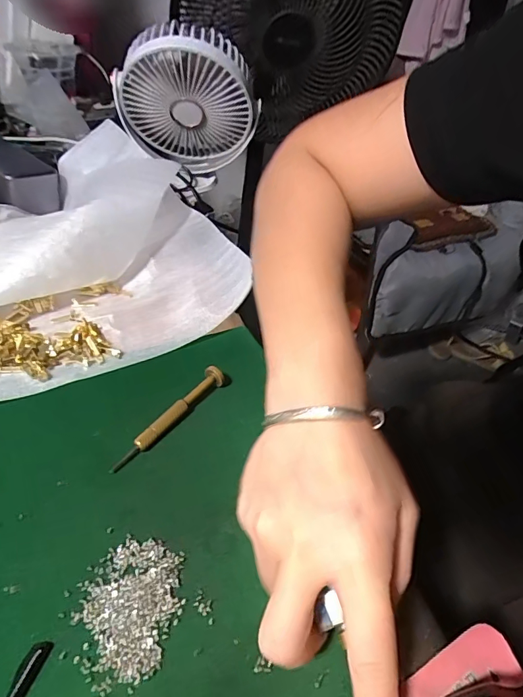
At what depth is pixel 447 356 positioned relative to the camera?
4.922 feet

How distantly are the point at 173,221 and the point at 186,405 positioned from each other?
204mm

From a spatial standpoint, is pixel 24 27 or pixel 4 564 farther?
pixel 24 27

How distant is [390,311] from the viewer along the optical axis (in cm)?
116.2

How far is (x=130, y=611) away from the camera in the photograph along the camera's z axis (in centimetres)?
19.9

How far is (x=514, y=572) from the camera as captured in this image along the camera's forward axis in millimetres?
284

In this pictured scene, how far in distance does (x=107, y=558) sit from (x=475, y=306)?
135.2 cm

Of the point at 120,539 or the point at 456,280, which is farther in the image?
the point at 456,280

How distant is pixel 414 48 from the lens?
48.35 inches

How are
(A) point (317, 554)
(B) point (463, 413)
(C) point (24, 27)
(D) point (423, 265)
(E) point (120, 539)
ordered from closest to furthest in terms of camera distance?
(A) point (317, 554) → (E) point (120, 539) → (B) point (463, 413) → (C) point (24, 27) → (D) point (423, 265)

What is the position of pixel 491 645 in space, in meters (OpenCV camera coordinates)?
(0.109, 0.140, 0.201)

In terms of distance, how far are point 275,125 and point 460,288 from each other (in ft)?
2.217

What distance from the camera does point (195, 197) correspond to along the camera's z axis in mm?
531

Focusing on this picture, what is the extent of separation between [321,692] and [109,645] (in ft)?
0.315

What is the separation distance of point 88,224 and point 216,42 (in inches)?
10.59

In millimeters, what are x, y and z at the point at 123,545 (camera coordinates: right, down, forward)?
(-72, 102, 221)

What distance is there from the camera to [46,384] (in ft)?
0.960

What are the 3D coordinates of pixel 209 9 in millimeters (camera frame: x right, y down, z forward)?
(-103, -665, 836)

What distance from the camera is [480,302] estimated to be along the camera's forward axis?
131.7 centimetres

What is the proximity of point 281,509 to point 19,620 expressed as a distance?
13.3 cm

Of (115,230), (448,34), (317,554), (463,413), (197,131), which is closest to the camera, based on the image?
(317,554)

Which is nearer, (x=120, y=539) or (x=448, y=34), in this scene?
(x=120, y=539)

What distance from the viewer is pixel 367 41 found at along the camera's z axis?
30.73 inches
